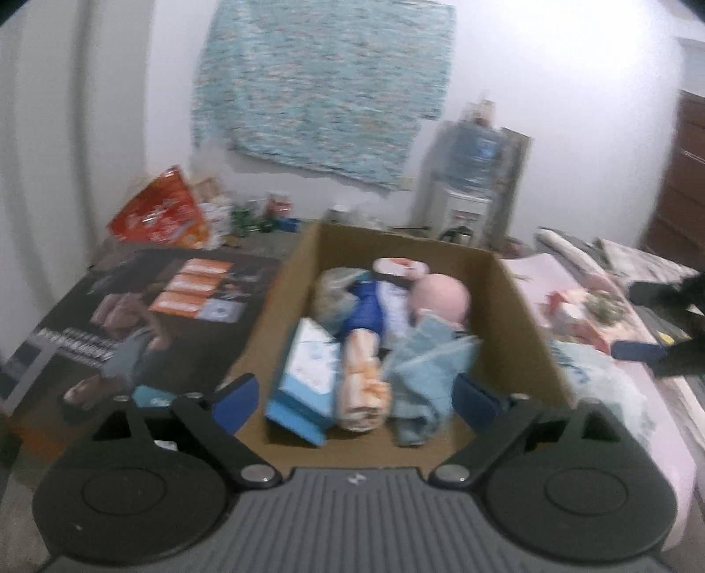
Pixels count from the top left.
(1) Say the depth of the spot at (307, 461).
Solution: I'd say 29.4 cm.
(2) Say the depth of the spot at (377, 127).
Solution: I'd say 161.7 cm.
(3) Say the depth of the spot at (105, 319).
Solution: I'd say 45.6 cm.
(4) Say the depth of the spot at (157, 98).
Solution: I'd say 99.5 cm.
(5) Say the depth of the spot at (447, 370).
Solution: I'd say 38.0 cm.
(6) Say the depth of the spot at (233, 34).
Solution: I'd say 119.0 cm.
